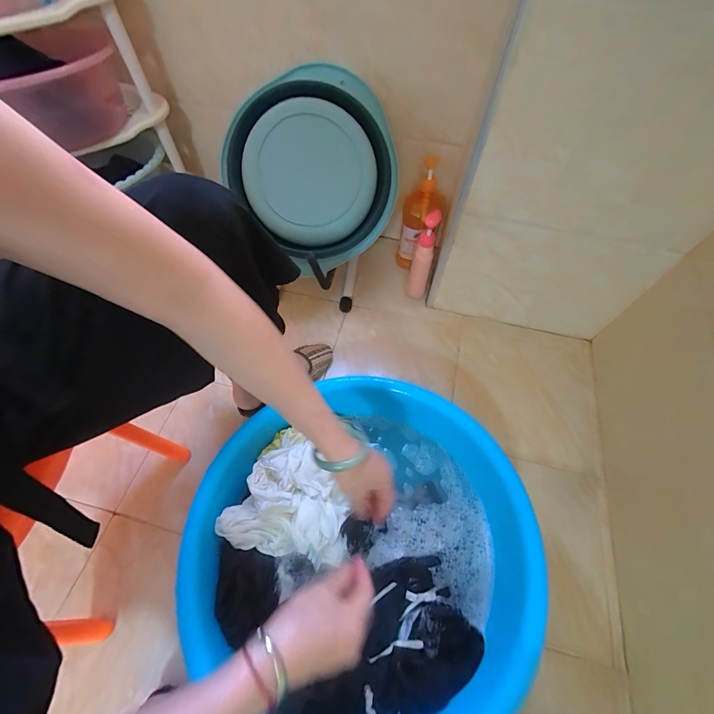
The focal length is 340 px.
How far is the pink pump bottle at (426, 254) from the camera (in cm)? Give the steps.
Endpoints: (433, 210), (413, 299)
Physical size ≈ 22.6 cm
Size in pixels = √((433 − 413)² + (299 − 210)²) = 91 px
Depth = focal length × physical size / size in pixels = 340 × 22.6 / 91 = 84.4 cm
